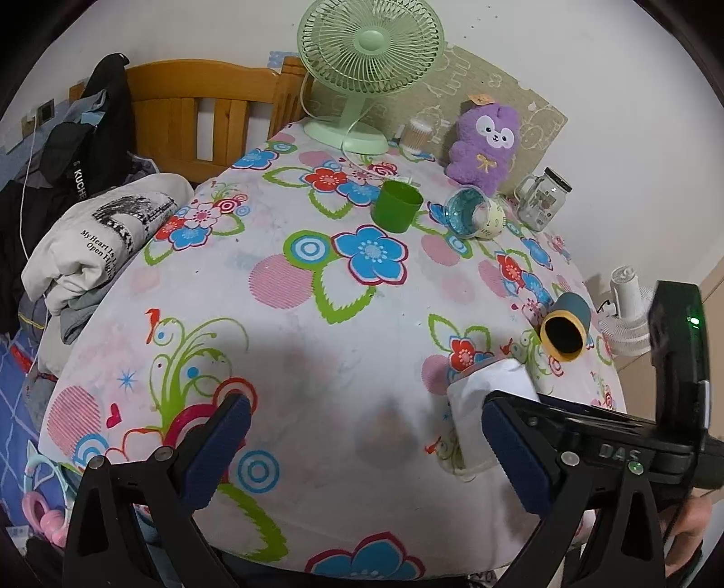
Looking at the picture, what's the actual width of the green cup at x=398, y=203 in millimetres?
Approximately 48 millimeters
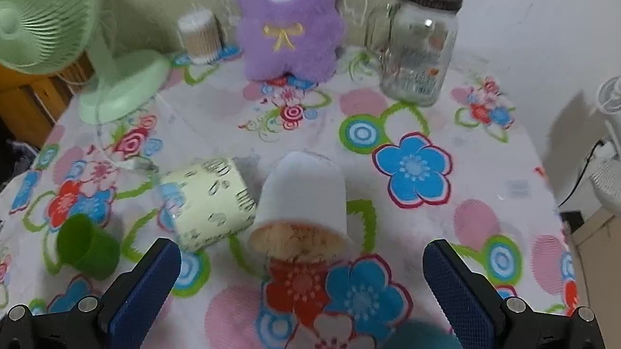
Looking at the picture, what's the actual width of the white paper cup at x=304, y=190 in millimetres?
Approximately 59 millimeters
